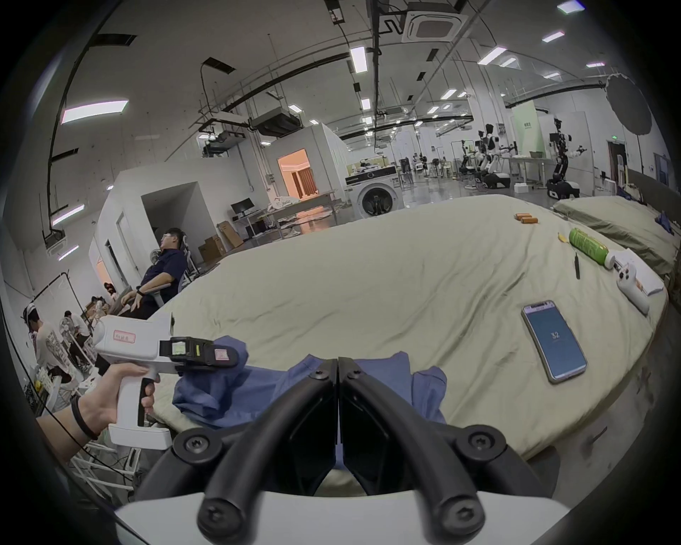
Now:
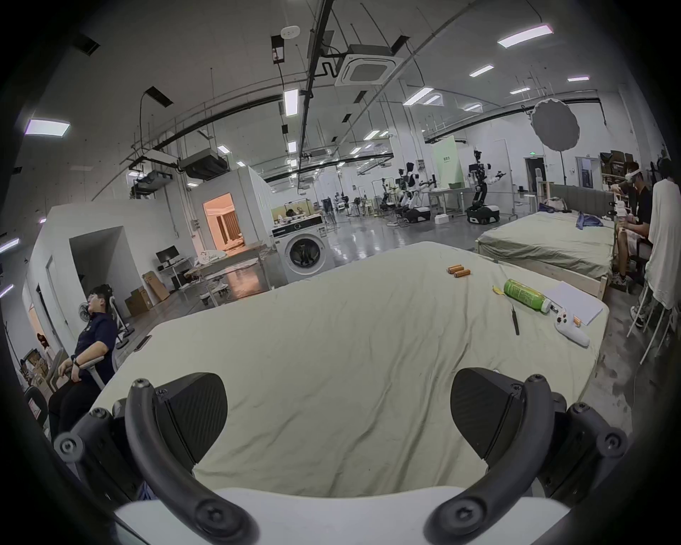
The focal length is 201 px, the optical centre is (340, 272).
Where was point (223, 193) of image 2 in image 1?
[298, 150]
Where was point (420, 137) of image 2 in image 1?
[499, 100]
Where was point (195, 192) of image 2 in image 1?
[268, 149]
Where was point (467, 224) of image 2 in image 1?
[546, 197]
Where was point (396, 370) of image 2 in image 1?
[445, 284]
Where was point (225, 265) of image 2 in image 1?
[297, 210]
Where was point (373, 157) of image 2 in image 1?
[452, 118]
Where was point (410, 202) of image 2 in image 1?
[490, 166]
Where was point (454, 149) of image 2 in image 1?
[535, 116]
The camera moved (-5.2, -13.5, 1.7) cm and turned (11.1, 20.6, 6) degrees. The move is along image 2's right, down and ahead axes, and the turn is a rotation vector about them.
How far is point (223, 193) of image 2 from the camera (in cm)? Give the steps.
Match in image 1: (298, 150)
Lens distortion: too large to triangulate
Depth ~ 592.7 cm
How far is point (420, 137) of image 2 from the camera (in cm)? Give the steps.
Match in image 1: (499, 100)
Lens distortion: too large to triangulate
Depth ~ 598.1 cm
